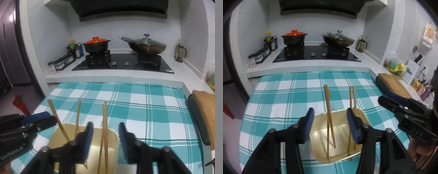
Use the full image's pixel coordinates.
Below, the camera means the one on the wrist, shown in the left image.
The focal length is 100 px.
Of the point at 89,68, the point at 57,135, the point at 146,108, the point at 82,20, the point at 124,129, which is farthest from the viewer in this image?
the point at 82,20

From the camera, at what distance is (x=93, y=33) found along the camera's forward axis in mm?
964

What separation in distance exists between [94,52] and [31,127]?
778 mm

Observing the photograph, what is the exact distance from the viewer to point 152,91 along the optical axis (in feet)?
1.573

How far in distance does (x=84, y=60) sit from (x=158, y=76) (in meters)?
0.664

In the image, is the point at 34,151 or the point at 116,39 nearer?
the point at 34,151

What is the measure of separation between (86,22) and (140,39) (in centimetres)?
66.9

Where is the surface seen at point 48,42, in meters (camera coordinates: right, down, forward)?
(-0.529, -0.427, 0.698)

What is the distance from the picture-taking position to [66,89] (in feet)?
1.941

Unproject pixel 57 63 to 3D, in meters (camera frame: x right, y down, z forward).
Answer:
(-0.433, -0.223, 0.744)

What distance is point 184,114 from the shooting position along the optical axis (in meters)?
0.322

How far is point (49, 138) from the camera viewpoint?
29.7cm

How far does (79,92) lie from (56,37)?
685mm

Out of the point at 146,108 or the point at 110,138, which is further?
the point at 146,108

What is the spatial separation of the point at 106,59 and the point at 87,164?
0.741 meters

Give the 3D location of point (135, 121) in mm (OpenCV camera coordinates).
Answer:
(108, 130, 339)

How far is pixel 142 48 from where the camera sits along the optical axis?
0.592 m

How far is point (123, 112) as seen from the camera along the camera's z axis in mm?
383

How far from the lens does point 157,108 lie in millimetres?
377

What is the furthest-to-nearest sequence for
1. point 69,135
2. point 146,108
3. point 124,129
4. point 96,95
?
point 96,95
point 146,108
point 69,135
point 124,129

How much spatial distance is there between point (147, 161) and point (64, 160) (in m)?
0.067

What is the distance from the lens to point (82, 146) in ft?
0.249
